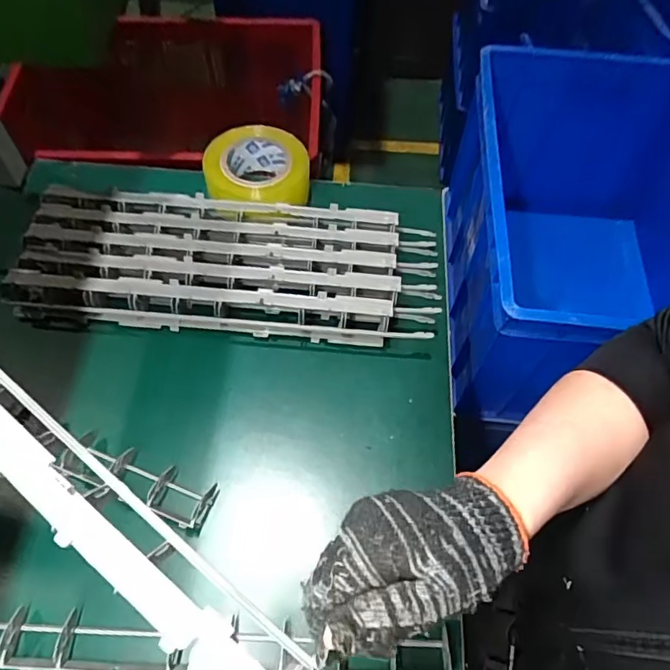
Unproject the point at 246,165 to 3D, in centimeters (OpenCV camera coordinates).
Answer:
(-11.9, -22.1, 73.0)

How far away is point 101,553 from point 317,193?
57.9 centimetres

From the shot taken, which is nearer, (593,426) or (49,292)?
(593,426)

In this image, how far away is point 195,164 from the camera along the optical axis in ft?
4.059

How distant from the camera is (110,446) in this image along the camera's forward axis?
1.699 ft

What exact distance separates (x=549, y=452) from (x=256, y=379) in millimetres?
343

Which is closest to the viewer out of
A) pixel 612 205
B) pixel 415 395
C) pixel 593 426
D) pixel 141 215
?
pixel 593 426

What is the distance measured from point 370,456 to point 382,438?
23 millimetres

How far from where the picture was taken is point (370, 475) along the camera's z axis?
51.9 cm

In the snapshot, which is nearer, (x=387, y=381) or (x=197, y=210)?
(x=387, y=381)

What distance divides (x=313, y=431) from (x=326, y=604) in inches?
12.29

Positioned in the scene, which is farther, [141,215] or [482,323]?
[482,323]

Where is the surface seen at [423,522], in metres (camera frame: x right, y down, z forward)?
(0.044, 0.094, 0.249)

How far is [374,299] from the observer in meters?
0.579

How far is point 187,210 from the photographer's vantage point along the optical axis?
64.0 cm

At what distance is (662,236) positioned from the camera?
4.445 feet

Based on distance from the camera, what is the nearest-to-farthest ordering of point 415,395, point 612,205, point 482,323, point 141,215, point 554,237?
point 415,395, point 141,215, point 482,323, point 554,237, point 612,205

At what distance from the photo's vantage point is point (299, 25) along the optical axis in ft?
4.976

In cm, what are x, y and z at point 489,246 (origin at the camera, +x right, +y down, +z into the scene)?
(21.0, -11.5, 72.8)

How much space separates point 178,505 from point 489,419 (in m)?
0.542

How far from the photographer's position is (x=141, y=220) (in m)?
0.627

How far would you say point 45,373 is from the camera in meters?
0.566

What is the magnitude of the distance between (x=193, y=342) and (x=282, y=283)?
122mm
